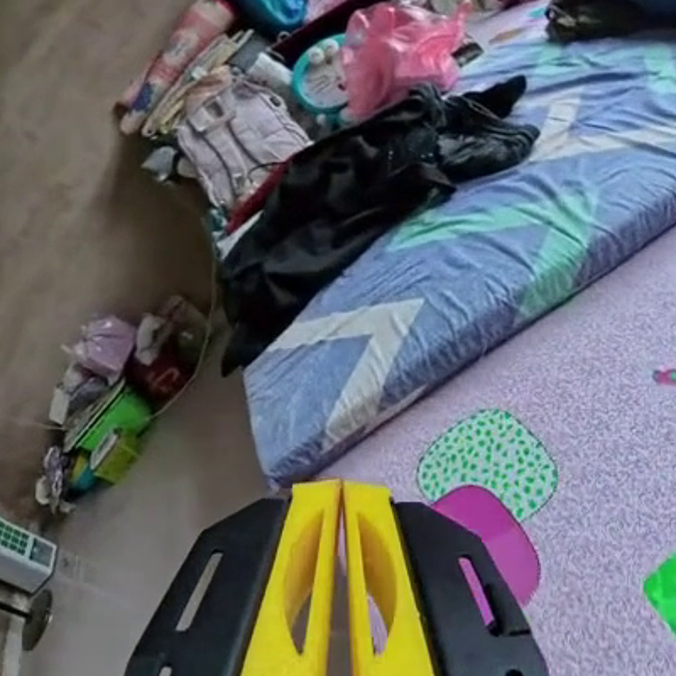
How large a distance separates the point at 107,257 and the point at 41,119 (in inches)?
30.04

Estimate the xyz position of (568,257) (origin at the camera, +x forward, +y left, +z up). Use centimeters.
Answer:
(41.8, -20.8, 8.3)

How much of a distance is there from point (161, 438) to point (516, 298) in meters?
2.091

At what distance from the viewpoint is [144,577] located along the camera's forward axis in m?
1.564

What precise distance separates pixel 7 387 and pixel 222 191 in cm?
190.5

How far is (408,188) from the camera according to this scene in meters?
0.637

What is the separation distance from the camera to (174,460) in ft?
6.447

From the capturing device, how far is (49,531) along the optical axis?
242.4 centimetres

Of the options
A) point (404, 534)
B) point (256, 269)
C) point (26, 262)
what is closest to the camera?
point (404, 534)

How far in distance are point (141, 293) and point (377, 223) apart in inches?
79.02

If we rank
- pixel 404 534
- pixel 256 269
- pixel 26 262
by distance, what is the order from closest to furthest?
pixel 404 534 → pixel 256 269 → pixel 26 262

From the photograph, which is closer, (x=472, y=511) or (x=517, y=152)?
(x=472, y=511)

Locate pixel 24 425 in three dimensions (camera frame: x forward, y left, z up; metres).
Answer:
(2.383, 1.807, -0.390)

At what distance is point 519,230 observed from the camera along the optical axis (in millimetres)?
485

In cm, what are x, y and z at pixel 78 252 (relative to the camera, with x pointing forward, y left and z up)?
(219.5, 125.1, 48.6)

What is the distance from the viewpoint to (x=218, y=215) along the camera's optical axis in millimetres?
1277

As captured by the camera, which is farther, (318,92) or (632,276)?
(318,92)

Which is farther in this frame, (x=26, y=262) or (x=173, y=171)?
(x=26, y=262)

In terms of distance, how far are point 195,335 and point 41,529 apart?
1573 mm

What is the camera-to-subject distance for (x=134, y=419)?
7.596ft

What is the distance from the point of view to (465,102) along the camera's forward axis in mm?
713

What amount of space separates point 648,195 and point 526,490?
0.321 meters

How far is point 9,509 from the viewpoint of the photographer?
8.156 feet
